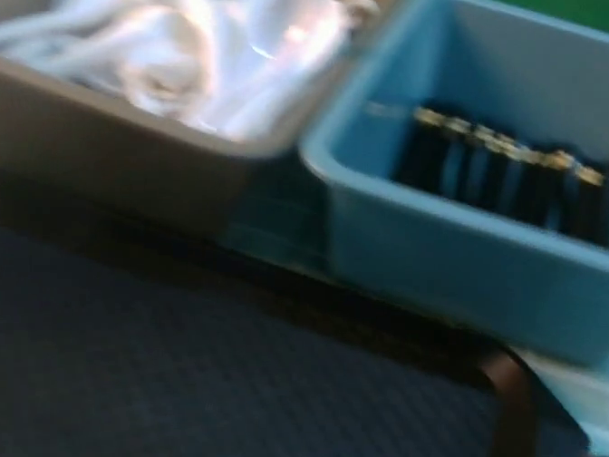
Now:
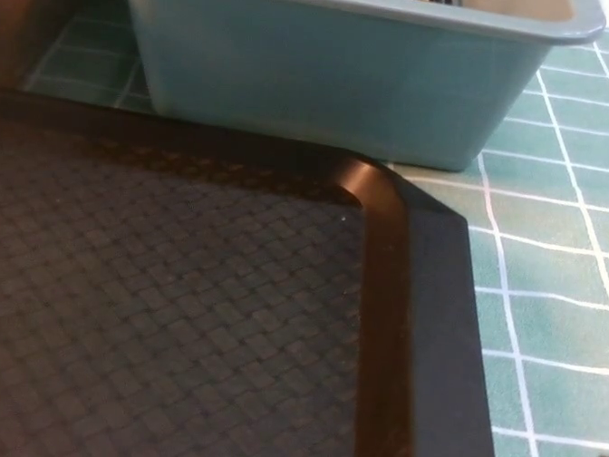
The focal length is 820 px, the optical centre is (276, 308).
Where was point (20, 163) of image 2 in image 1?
[213, 312]
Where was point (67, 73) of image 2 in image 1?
[260, 225]
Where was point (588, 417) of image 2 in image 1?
out of view
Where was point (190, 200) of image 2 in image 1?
[348, 367]
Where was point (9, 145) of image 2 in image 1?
[207, 293]
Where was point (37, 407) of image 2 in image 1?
out of view
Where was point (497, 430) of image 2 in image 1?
out of view
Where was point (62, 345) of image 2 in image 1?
out of view
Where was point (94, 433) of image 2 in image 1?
out of view
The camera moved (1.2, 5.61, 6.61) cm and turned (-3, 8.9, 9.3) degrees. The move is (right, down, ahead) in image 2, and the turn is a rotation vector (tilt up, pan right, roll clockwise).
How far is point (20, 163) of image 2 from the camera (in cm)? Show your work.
Match in image 1: (213, 312)
Lens distortion: small
With the camera's turn undone = (213, 312) rotated by (3, -8.9, -9.3) degrees = (81, 290)
Shift in y = 290 − 163 = 127 px
Pixels from centre = 290 − 308 = -18 px
Depth = (focal length × move down − pixels from centre × move ahead) ÷ shift = (820 × 5.61 − (-18) × 6.61) ÷ 127 = (4600.2 − (-118.98)) ÷ 127 = 4719.18 ÷ 127 = 37.2 cm
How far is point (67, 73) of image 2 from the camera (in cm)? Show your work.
Match in image 1: (260, 225)
Lens distortion: small
With the camera's turn undone = (260, 225) rotated by (3, -8.9, -9.3) degrees = (114, 194)
Shift in y = 194 − 73 = 121 px
Pixels from centre = 194 − 308 = -114 px
Depth = (focal length × move down − pixels from centre × move ahead) ÷ shift = (820 × 5.61 − (-114) × 6.61) ÷ 121 = (4600.2 − (-753.54)) ÷ 121 = 5353.74 ÷ 121 = 44.2 cm
